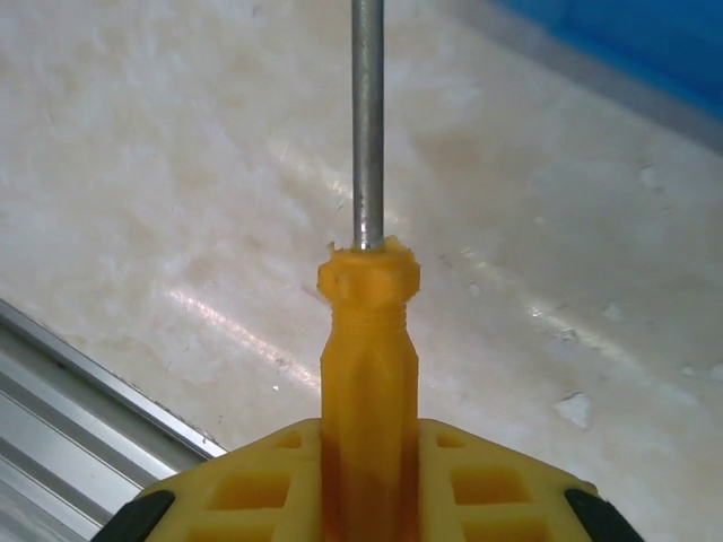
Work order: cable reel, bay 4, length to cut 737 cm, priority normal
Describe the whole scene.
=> Yellow gripper jaws at the bottom hold a yellow-handled screwdriver whose metal shaft points toward the top of the view. Behind it is a shiny beige surface with a few pale flakes on it. A ridged silver metal piece is at the lower left, and something blue is at the upper right.
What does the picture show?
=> A yellow gripper holds a screwdriver with a yellow handle and a metal shaft above a pale, mottled surface.
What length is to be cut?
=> 737 cm
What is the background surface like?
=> It is a glossy, mottled beige surface, with a few pale flakes on it.
What's the z-distance of point 572,102 from the camera? Roughly is fine. Don't use digits.
=> seventeen centimetres
Let me know the depth of the screwdriver near 368,340. Roughly is fine. Don't use digits.
=> seven centimetres
What distance separates point 530,113 from the screwdriver near 368,340? Roughly is fine. Don't use digits.
=> fifteen centimetres
